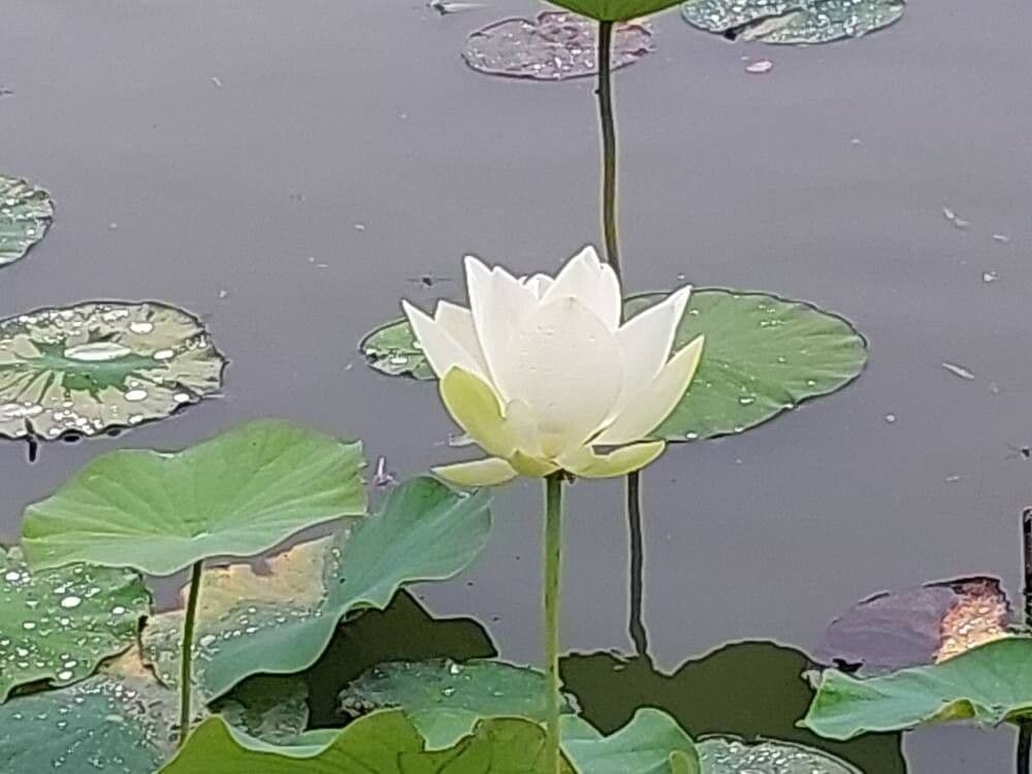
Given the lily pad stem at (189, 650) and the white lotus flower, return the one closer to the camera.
The white lotus flower
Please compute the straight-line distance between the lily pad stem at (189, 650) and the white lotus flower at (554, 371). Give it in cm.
Approximately 55 centimeters
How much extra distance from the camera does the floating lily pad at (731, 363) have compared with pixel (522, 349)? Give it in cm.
Approximately 98 centimeters
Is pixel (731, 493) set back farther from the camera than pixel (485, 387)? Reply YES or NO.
YES
